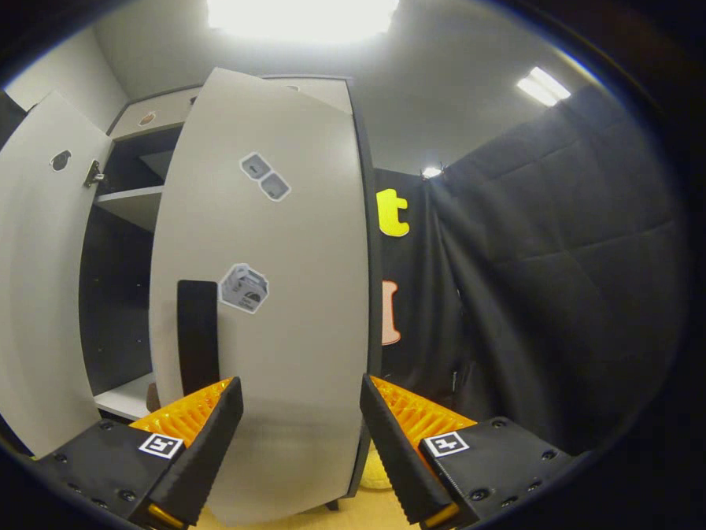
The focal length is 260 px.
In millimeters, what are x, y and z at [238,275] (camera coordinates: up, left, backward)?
(-12, 116, -239)

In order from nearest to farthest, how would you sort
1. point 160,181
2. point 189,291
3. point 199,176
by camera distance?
point 189,291 → point 199,176 → point 160,181

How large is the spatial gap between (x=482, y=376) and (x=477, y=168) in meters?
1.012

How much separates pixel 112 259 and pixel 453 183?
1.365 metres

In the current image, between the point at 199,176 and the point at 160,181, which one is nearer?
the point at 199,176

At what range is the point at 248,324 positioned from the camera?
237 mm

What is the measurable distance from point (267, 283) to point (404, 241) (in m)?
1.025

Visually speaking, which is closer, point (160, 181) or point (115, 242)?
point (115, 242)

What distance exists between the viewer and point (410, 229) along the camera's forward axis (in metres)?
1.236

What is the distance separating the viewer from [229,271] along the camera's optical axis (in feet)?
0.774

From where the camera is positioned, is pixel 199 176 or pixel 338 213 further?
pixel 338 213

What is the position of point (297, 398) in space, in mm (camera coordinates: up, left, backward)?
(-176, 57, -250)

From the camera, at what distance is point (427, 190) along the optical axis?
52.08 inches

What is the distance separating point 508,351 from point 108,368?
119.2 centimetres

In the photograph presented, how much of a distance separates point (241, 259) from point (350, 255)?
132mm

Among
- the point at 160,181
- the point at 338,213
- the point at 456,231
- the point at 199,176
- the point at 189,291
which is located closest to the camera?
the point at 189,291

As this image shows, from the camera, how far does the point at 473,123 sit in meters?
1.153

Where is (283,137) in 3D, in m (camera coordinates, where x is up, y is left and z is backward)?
(0.204, 0.086, -0.301)

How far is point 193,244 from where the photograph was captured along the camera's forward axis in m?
0.223

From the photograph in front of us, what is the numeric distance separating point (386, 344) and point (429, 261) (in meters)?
0.492

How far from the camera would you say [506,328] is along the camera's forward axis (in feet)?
2.640

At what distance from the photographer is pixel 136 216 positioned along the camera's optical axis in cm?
39.4

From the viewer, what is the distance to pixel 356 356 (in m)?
0.293
